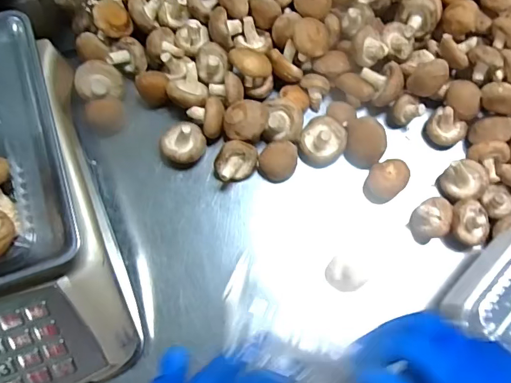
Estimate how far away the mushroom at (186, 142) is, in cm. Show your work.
Edges: (159, 144), (206, 144)
Actual size ≈ 5.1 cm
Apparent size = 206 − 159 = 47 px
Focal length ≈ 430 px
Distance = focal length × actual size ÷ apparent size = 430 × 5.1 ÷ 47 = 46.7 cm
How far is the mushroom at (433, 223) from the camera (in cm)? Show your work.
Edges: (428, 198), (428, 242)
Actual size ≈ 4.8 cm
Apparent size = 242 − 198 = 44 px
Distance = focal length × actual size ÷ apparent size = 430 × 4.8 ÷ 44 = 46.9 cm
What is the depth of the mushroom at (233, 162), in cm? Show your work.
Edges: (214, 162), (257, 162)
Actual size ≈ 4.6 cm
Apparent size = 257 − 214 = 43 px
Distance = focal length × actual size ÷ apparent size = 430 × 4.6 ÷ 43 = 46.0 cm
